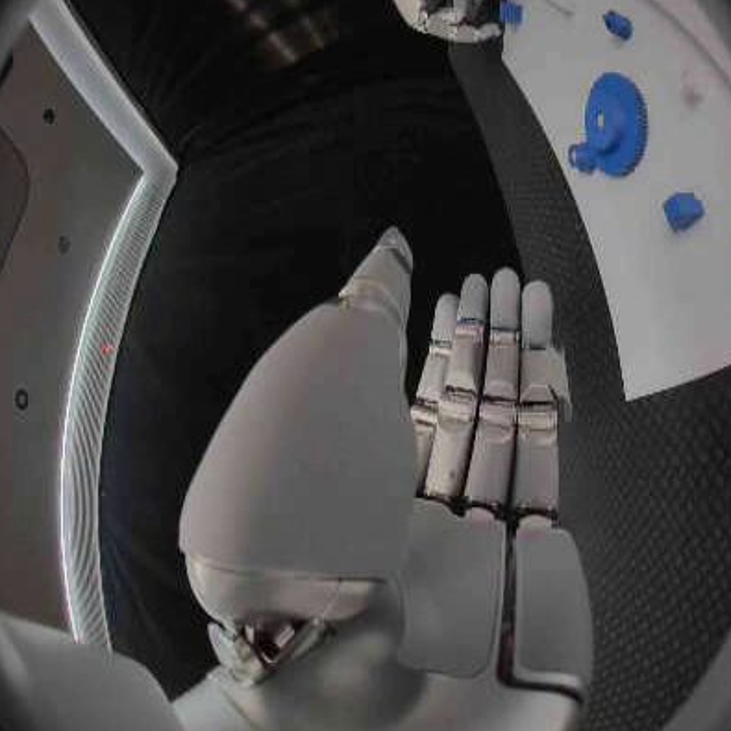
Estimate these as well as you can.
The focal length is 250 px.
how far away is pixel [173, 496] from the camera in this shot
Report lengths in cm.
approx. 68.9 centimeters
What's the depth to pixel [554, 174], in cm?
approx. 19.1 centimeters
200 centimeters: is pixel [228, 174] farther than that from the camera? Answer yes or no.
no
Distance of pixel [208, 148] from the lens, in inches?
approx. 51.0 inches
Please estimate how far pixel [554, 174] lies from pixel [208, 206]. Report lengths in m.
approx. 1.464 meters
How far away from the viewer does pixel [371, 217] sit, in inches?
approx. 30.2 inches
